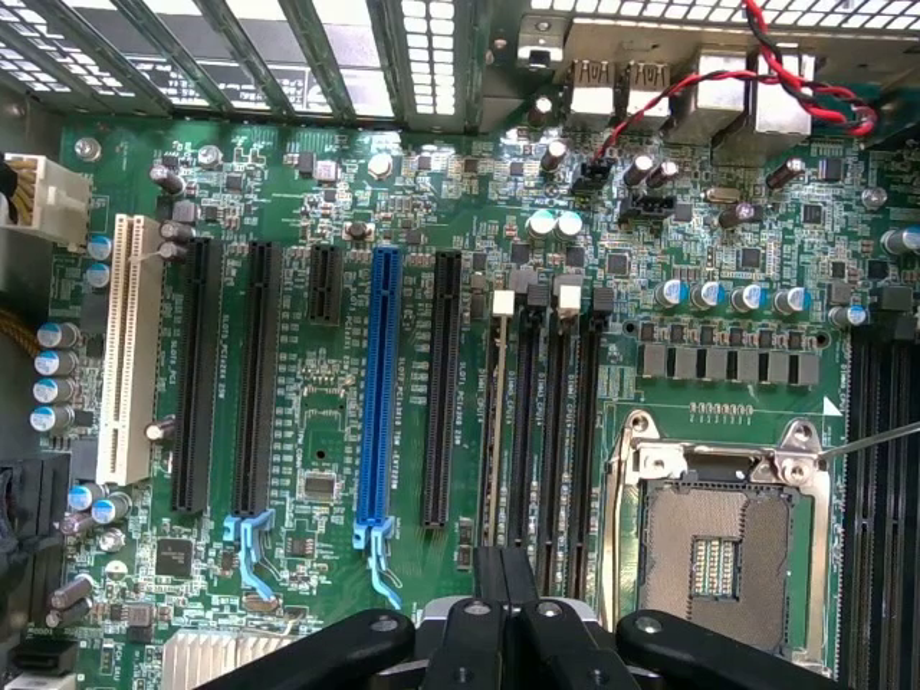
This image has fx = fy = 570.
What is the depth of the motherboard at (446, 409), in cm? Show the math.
Real size ≈ 26.7 cm
Edge pixels: (68, 402), (845, 417)
Size in pixels = √((845 - 68)² + (417 - 402)²) = 777 px
Distance from the camera = focal length · real size / size in pixels = 570 · 26.7 / 777 = 19.6 cm
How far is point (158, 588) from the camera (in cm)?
19.0
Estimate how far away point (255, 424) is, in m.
0.185
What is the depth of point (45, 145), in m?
0.191
